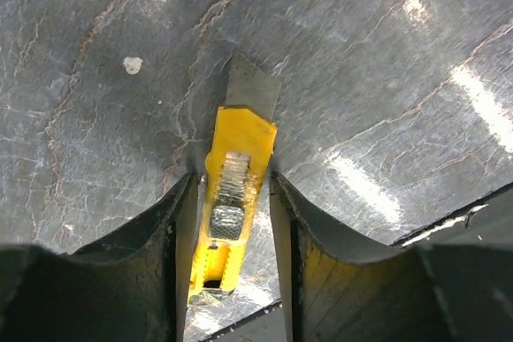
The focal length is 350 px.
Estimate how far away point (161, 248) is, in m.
0.079
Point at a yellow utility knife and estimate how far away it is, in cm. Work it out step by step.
Pixel: (236, 163)
Edge pixels: (208, 176), (260, 189)
Size in the image = √((260 - 208)² + (189 - 176)²) = 54 px
Physical size ≈ 2.2 cm
Depth = focal length · physical size / size in the image = 350 · 2.2 / 54 = 14.3 cm
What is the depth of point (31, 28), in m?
0.114
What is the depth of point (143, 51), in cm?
11.8
